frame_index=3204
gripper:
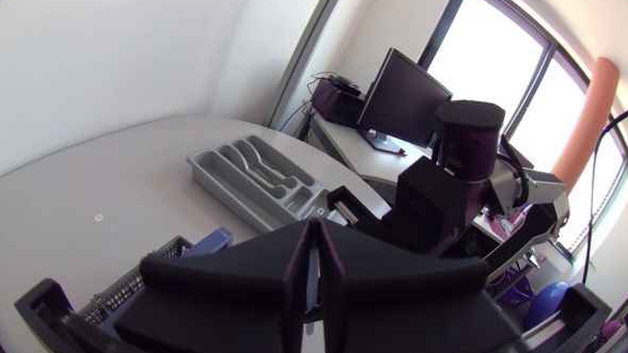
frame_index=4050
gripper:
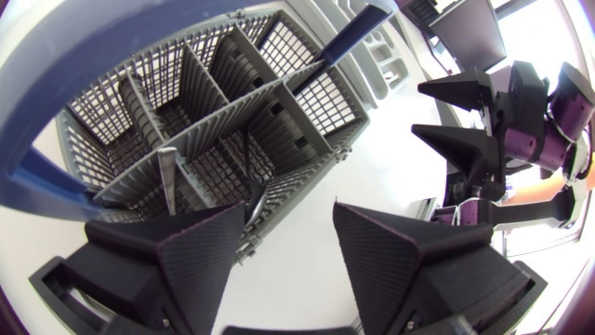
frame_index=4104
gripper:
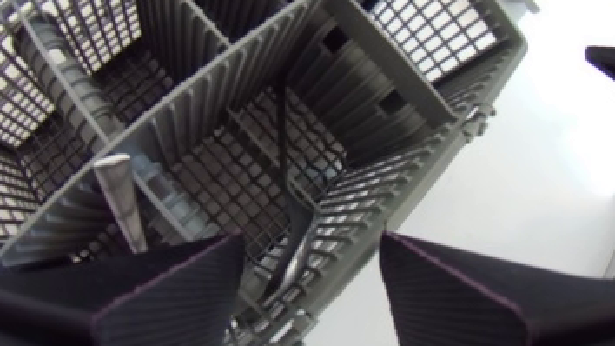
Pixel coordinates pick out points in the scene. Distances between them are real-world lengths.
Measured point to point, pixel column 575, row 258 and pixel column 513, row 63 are 10.1 in apart.
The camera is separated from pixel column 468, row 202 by 10.8 in.
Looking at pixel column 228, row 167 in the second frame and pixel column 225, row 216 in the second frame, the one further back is pixel column 228, row 167 in the second frame.
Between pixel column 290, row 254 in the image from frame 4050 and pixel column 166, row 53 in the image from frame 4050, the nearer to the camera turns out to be pixel column 166, row 53 in the image from frame 4050.
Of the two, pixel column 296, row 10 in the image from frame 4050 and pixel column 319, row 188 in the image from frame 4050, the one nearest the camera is pixel column 319, row 188 in the image from frame 4050.
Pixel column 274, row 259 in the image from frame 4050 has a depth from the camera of 9.1 in.
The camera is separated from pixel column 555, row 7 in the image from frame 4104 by 13.8 in.
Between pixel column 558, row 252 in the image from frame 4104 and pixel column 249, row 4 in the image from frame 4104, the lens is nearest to pixel column 249, row 4 in the image from frame 4104.
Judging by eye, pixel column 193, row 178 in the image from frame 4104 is 8.5 in from the camera.
